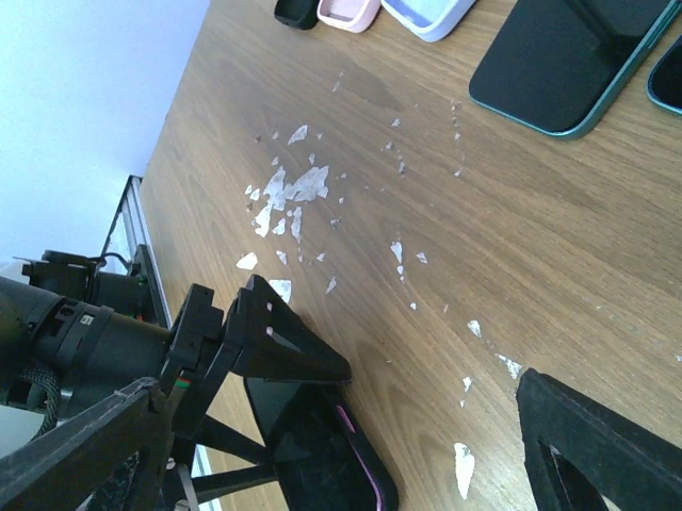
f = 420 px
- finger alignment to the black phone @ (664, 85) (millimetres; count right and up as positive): +117, +61
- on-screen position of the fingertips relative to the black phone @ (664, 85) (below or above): below
